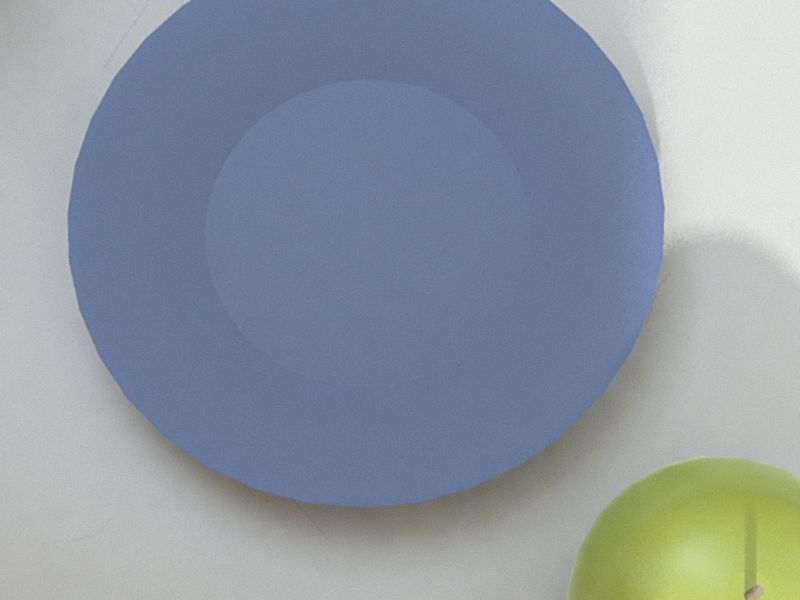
What depth would a depth sensor at the camera report for the spot at (87,597) (m)? Digits only. 0.43
Tell me how far into the scene the plate at pixel (365,238) sits, measured from the camera. Answer in m. Digits only. 0.45
How much distance separates the camera from the spot at (276,442) (m)? Digits only. 0.42
depth from camera for the spot at (346,197)
Answer in m. Digits only. 0.45
Distance of the spot at (506,107) from the lens (m)? Digits only. 0.46
Give the depth of the spot at (587,199) relative to the camera. Answer in m. Digits only. 0.44
